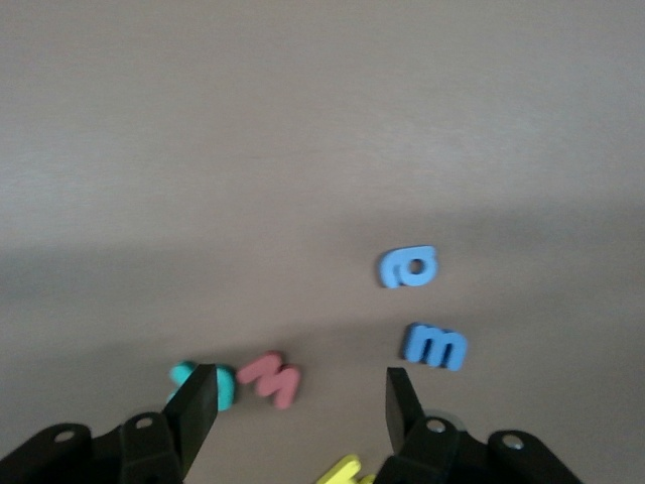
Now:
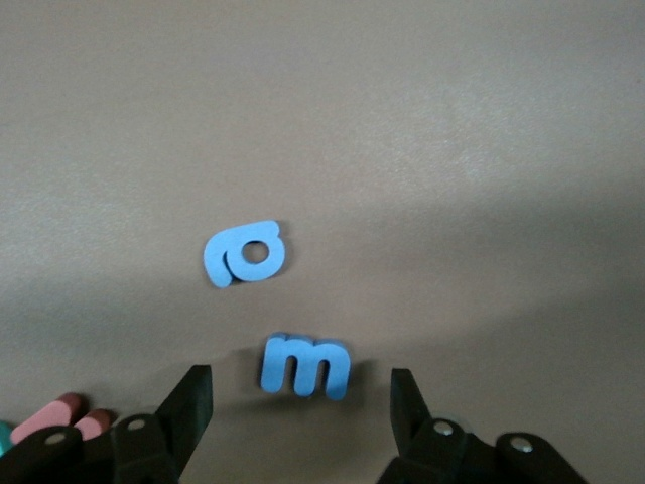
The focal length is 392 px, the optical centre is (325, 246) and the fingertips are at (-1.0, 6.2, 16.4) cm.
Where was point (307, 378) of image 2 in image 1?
[436, 354]
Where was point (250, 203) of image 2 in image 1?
[415, 232]
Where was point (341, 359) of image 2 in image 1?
[461, 344]
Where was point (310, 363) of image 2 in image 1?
[441, 344]
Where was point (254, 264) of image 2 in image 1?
[414, 275]
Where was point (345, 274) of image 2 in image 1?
[472, 287]
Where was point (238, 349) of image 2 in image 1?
[393, 330]
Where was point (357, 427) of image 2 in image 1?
[465, 389]
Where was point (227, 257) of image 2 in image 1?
[397, 268]
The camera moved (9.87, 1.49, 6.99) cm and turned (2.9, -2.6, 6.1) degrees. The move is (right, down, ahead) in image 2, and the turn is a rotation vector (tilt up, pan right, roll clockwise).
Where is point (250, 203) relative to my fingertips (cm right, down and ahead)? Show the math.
Match in image 1: (415, 232)
Lens distortion: small
Corrected for the turn = (415, 232) rotated by (-2.9, 2.6, -6.1) degrees = (433, 241)
Disparity in x = 433 - 250 = 183 px
Pixels from centre = 433 - 325 = 108 px
Depth = (focal length * move right - pixels from centre * move ahead) / disparity = (392 * 9.87 - 108 * 6.99) / 183 = (3869.04 - 754.92) / 183 = 3114.12 / 183 = 17.0 cm
Right of the camera = (x - centre x) * depth / focal length = (250 - 325) * 17.0 / 392 = -3.3 cm
Down from the camera = (y - centre y) * depth / focal length = (203 - 246) * 17.0 / 392 = -1.9 cm
Offset = (right, down, depth) - fingertips = (-3.3, -1.9, 17.0) - (-1.0, 6.2, 16.4) = (-2.3, -8.1, 0.6) cm
If I closed now, would that point be between the fingertips? no
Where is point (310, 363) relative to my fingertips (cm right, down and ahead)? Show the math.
Match in image 1: (441, 344)
Lens distortion: small
Corrected for the turn = (441, 344) rotated by (-2.9, 2.6, -6.1) degrees = (473, 353)
Disparity in x = 473 - 310 = 163 px
Pixels from centre = 473 - 325 = 148 px
Depth = (focal length * move right - pixels from centre * move ahead) / disparity = (392 * 9.87 - 148 * 6.99) / 163 = (3869.04 - 1034.52) / 163 = 2834.52 / 163 = 17.4 cm
Right of the camera = (x - centre x) * depth / focal length = (310 - 325) * 17.4 / 392 = -0.7 cm
Down from the camera = (y - centre y) * depth / focal length = (363 - 246) * 17.4 / 392 = 5.2 cm
Offset = (right, down, depth) - fingertips = (-0.7, 5.2, 17.4) - (-1.0, 6.2, 16.4) = (0.3, -1.0, 1.0) cm
If I closed now, would that point be between the fingertips? maybe
